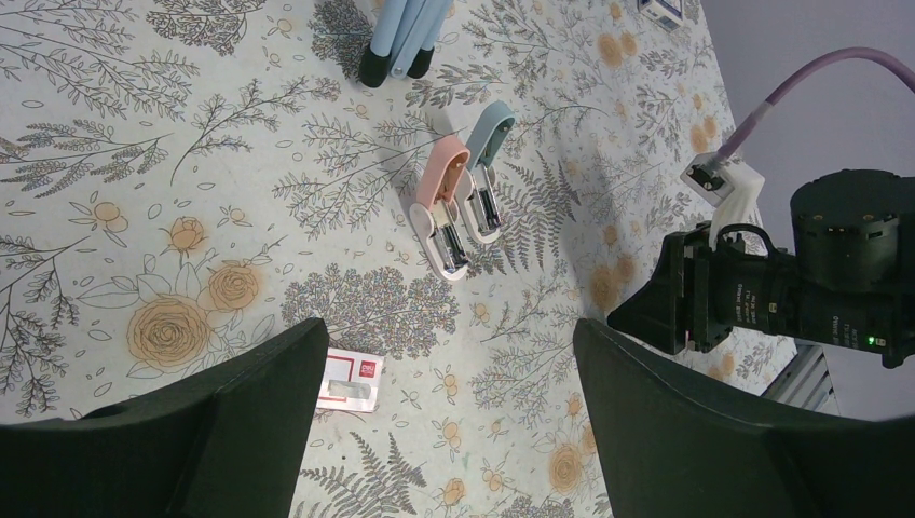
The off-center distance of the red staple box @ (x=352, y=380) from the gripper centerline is 6.6 centimeters to the left.
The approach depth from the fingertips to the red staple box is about 5.0 centimeters.
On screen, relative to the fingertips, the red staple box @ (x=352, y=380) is lower.
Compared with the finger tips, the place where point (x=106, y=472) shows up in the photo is lower.
